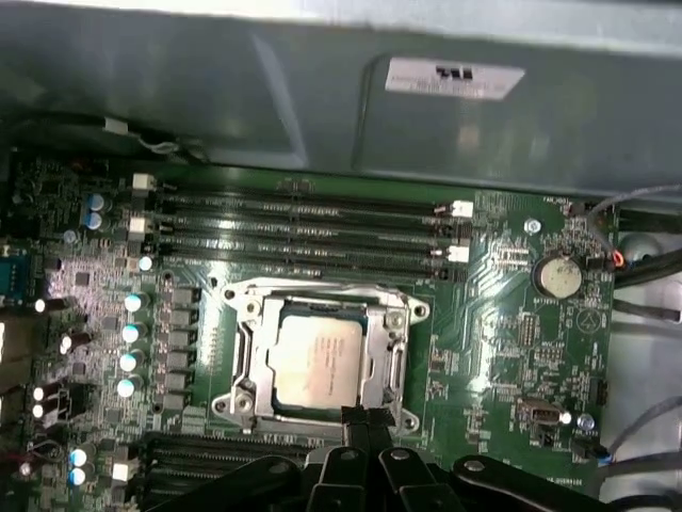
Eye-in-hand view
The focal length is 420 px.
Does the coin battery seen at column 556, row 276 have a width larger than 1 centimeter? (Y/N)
Y
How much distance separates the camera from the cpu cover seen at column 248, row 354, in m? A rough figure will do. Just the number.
0.20
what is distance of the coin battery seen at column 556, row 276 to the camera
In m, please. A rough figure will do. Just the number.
0.20
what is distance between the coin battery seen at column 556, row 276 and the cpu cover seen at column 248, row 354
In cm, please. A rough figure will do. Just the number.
15
